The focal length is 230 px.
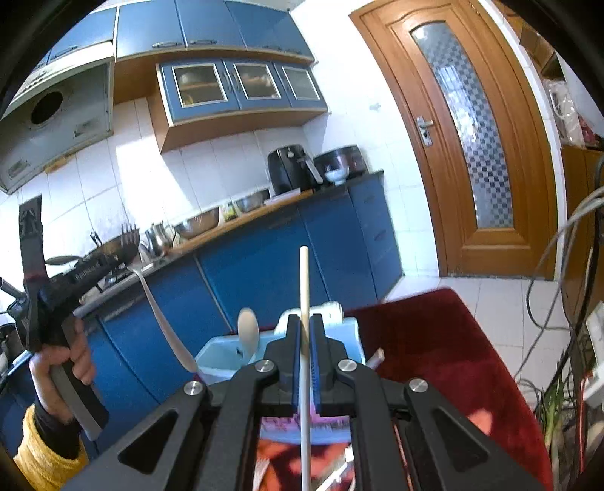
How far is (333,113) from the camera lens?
142.2 cm

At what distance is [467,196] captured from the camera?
1.080 metres

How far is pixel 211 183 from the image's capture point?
1208mm

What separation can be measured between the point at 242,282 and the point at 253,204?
51.6 centimetres

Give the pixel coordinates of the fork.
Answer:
(158, 317)

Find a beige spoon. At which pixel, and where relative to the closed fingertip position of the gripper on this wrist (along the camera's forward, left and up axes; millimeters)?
[248, 332], offset (125, 65, -45)

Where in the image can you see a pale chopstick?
(304, 298)

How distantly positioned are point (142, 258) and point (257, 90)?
110.3 centimetres

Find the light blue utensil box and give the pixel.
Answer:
(222,359)

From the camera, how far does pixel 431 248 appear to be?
1417mm

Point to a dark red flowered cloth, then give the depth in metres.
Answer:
(433,340), 0.317 metres

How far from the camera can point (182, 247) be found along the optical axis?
0.660 meters

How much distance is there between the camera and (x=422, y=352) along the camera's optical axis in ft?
1.003

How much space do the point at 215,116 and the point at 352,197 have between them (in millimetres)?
844

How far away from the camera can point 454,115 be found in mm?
897

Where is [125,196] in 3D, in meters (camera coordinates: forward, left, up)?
(0.887, 0.901, 0.333)

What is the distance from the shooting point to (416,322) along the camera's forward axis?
0.374 meters

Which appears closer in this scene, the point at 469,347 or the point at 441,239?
the point at 469,347

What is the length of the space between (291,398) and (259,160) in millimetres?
1557

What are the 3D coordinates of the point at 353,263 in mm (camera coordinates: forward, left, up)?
(1223, -269, -7)

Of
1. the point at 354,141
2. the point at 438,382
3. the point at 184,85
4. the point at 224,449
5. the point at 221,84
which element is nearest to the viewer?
the point at 224,449

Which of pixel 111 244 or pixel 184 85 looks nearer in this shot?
pixel 111 244
